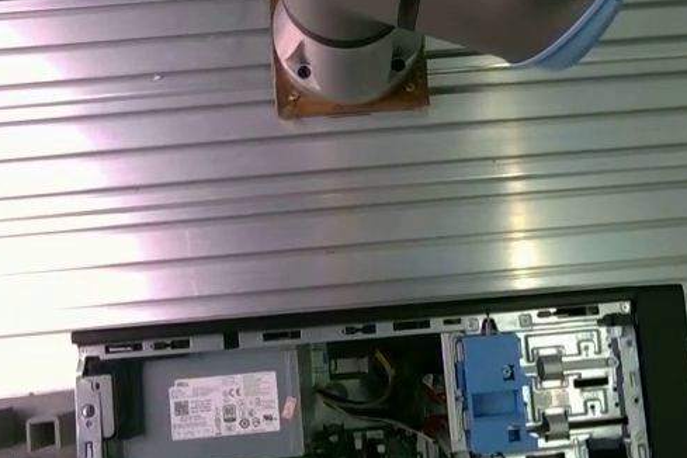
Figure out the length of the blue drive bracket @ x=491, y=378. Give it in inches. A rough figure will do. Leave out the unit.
3
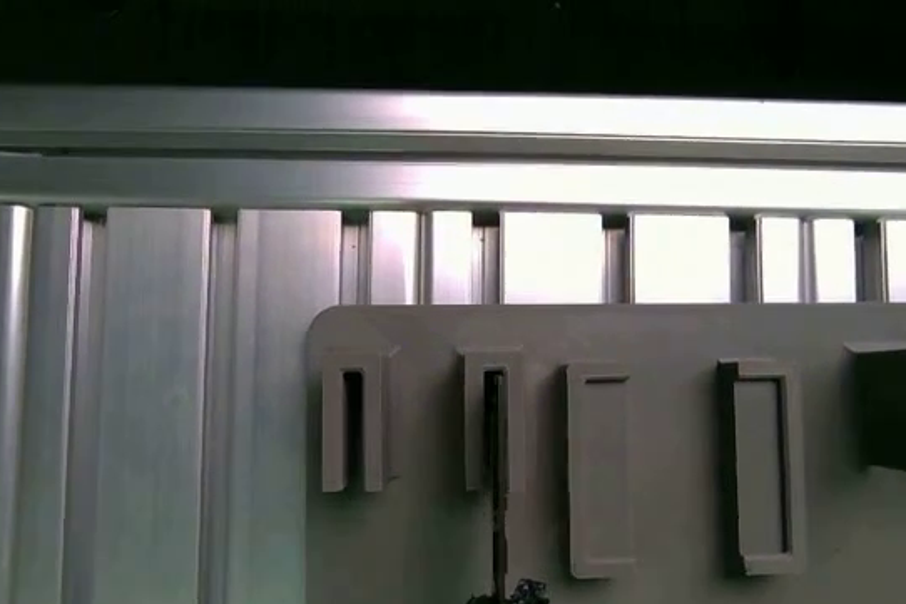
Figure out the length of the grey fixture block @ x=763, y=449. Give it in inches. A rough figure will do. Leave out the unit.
2
